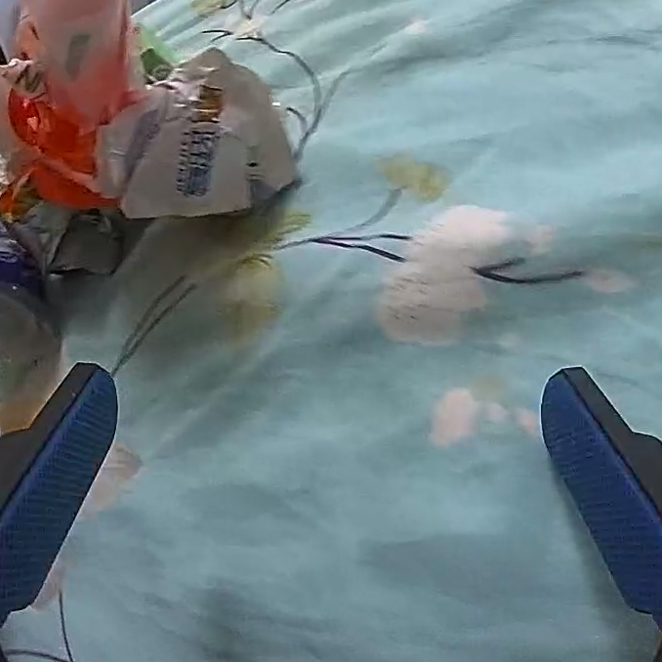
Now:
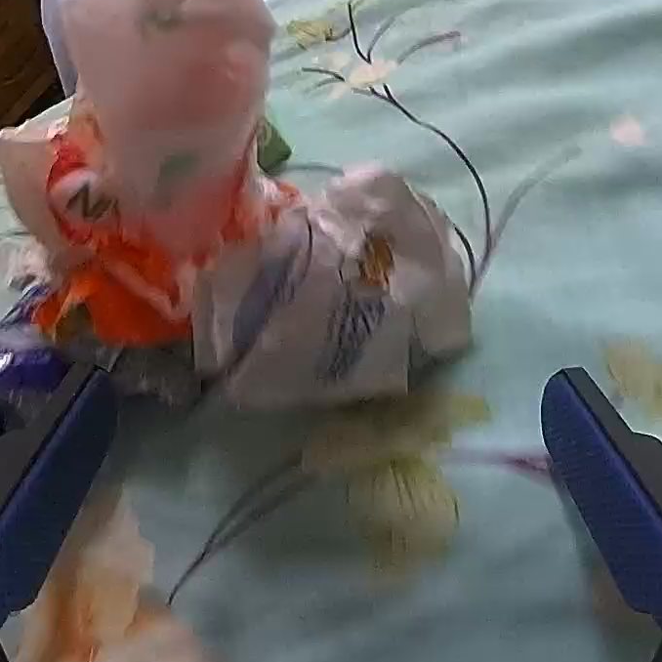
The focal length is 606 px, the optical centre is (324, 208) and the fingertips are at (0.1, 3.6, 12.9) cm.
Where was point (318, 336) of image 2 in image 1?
[174, 156]
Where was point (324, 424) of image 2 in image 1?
[201, 254]
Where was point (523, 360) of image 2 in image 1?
[333, 181]
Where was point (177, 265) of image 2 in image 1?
[89, 131]
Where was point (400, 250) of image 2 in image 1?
[228, 99]
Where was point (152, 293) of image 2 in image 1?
[80, 176]
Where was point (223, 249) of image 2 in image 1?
[117, 115]
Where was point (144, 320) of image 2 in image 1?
[75, 194]
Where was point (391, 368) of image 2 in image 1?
[236, 190]
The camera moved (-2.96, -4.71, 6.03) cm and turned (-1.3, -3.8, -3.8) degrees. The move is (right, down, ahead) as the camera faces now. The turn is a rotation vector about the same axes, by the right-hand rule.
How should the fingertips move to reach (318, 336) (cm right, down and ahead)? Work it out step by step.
Match in image 1: (174, 156)
Lens distortion: small
Corrected for the turn = (174, 156) rotated by (1.3, 3.8, 3.8) degrees = (220, 135)
Disparity in y = 135 - 336 = -201 px
Pixels from centre = 135 - 208 = -73 px
Depth = (focal length * move down - pixels from centre * move ahead) / disparity = (606 * (-4.71) - (-73) * 6.03) / (-201) = (-2854.26 - (-440.19)) / (-201) = -2414.07 / (-201) = 12.0 cm
Right of the camera = (x - centre x) * depth / focal length = (318 - 324) * 12.0 / 606 = -0.1 cm
Down from the camera = (y - centre y) * depth / focal length = (336 - 208) * 12.0 / 606 = 2.5 cm
From the fingertips = (right, down, depth) - fingertips = (-0.1, 2.5, 12.0) - (0.1, 3.6, 12.9) = (-0.2, -1.1, -0.9) cm
Between the fingers? maybe
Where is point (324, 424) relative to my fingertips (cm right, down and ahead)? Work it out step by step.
Match in image 1: (201, 254)
Lens distortion: small
Corrected for the turn = (201, 254) rotated by (1.3, 3.8, 3.8) degrees = (240, 233)
Disparity in y = 233 - 424 = -191 px
Pixels from centre = 233 - 208 = 25 px
Depth = (focal length * move down - pixels from centre * move ahead) / disparity = (606 * (-4.71) - 25 * 6.03) / (-191) = (-2854.26 - 150.75) / (-191) = -3005.01 / (-191) = 15.7 cm
Right of the camera: about 0.0 cm
Down from the camera: about 5.8 cm
From the fingertips = (right, down, depth) - fingertips = (0.0, 5.8, 15.7) - (0.1, 3.6, 12.9) = (-0.1, 2.2, 2.8) cm
Between the fingers? no
